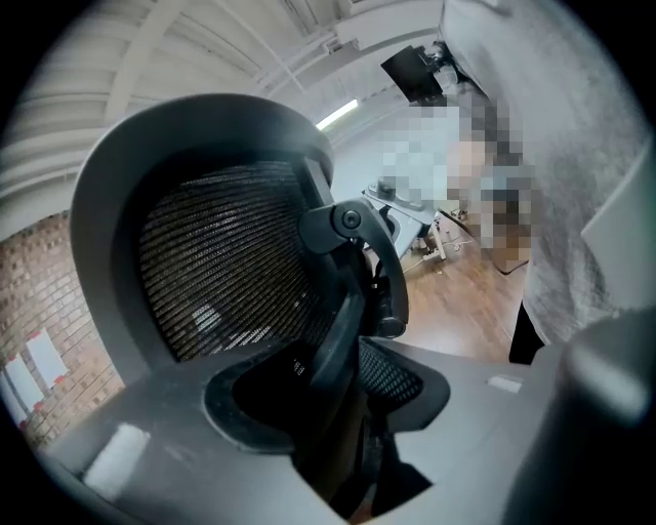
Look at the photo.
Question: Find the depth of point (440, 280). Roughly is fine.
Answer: 137 centimeters

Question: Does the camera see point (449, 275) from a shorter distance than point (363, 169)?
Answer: yes

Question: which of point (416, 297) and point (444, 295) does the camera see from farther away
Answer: point (416, 297)

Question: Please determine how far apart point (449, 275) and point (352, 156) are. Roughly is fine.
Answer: 274 centimeters

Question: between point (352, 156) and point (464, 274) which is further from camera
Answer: point (352, 156)

